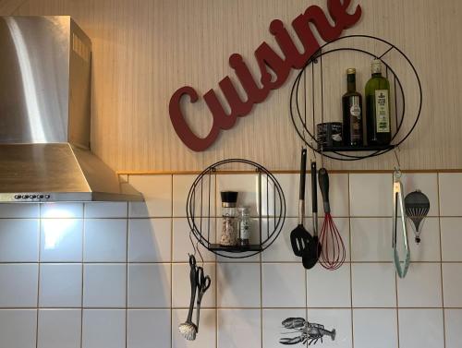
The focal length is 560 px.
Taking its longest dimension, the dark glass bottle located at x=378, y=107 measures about 0.27 m.
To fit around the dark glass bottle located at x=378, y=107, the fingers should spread 0.07 m.
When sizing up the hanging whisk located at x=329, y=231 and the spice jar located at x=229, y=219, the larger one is the hanging whisk.
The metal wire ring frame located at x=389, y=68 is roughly 0.45 m across.
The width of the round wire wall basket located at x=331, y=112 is 0.44 m.
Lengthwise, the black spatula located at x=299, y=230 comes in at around 0.35 m.
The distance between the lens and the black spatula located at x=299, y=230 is 1.81 m.
